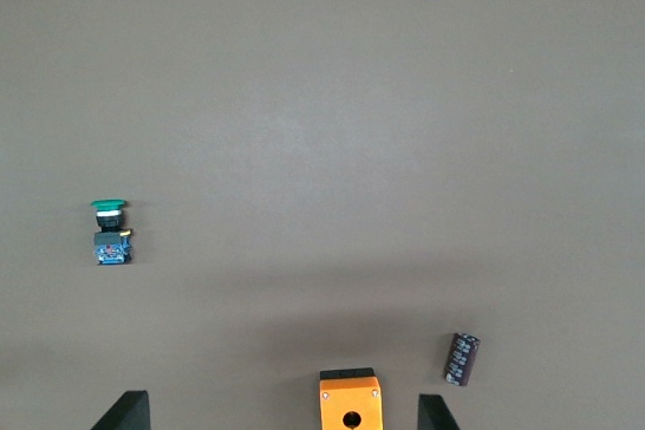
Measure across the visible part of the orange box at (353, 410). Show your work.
Physical span ≈ 7.0 cm
Opposite edges: (321, 412), (380, 409)
Span in the image = √((380 - 321)² + (412 - 409)²) = 59 px
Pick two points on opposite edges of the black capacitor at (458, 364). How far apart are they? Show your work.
Physical span ≈ 6.7 cm
Opposite edges: (453, 384), (468, 334)
Span in the image = √((468 - 453)² + (384 - 334)²) = 52 px
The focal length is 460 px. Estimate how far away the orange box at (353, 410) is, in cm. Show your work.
Depth = focal length · physical span / span in the image = 460 · 7.0 / 59 = 54.6 cm
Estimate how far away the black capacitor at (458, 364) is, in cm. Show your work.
Depth = focal length · physical span / span in the image = 460 · 6.7 / 52 = 59.3 cm
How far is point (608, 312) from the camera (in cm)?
59.7
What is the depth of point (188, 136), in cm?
56.8
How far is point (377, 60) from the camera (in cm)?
56.2
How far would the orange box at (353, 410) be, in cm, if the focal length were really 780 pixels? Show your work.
Depth = focal length · physical span / span in the image = 780 · 7.0 / 59 = 92.5 cm
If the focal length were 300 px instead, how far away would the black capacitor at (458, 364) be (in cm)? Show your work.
Depth = focal length · physical span / span in the image = 300 · 6.7 / 52 = 38.7 cm
